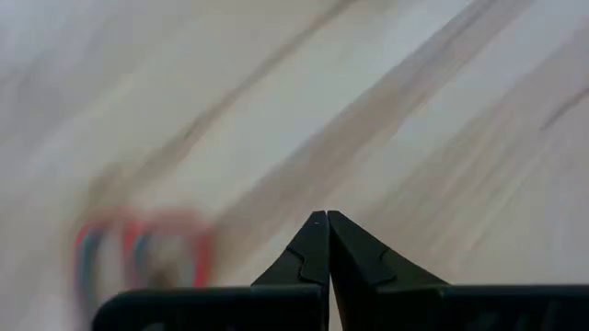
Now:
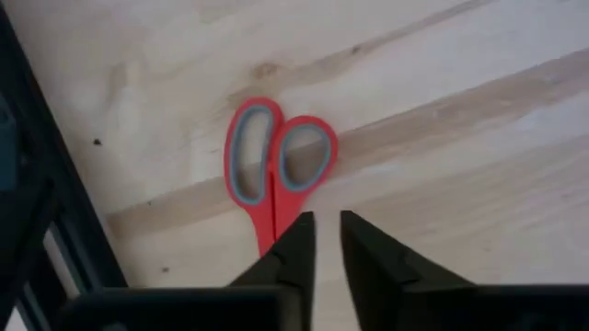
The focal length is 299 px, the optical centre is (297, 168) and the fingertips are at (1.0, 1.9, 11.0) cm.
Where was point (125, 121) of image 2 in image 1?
out of view
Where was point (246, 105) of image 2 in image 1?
[93, 218]
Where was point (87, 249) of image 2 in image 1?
out of view
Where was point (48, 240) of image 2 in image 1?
out of view
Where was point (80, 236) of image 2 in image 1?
out of view
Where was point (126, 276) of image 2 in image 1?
out of view
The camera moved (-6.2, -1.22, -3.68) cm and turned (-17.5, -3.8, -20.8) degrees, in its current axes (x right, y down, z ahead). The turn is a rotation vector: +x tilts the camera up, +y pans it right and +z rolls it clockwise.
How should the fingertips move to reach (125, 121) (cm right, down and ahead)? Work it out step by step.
Same point in image 1: out of view, so can't triangulate
Depth by eye: about 20.4 cm
Right of the camera = (x - centre x) * depth / focal length = (125 - 297) * 20.4 / 299 = -11.7 cm
Down from the camera = (y - centre y) * depth / focal length = (121 - 168) * 20.4 / 299 = -3.2 cm
From the fingertips = (right, down, depth) - fingertips = (-11.7, -3.2, 20.4) - (1.0, 1.9, 11.0) = (-12.7, -5.1, 9.4) cm
Between the fingers? no
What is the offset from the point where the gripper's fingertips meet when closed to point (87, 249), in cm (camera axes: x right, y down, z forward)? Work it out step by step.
Same point in image 1: out of view, so can't triangulate
Depth by eye: about 20.8 cm
Right of the camera = (x - centre x) * depth / focal length = (87 - 297) * 20.8 / 299 = -14.6 cm
Down from the camera = (y - centre y) * depth / focal length = (249 - 168) * 20.8 / 299 = 5.6 cm
From the fingertips = (right, down, depth) - fingertips = (-14.6, 5.6, 20.8) - (1.0, 1.9, 11.0) = (-15.6, 3.7, 9.8) cm
Between the fingers? no
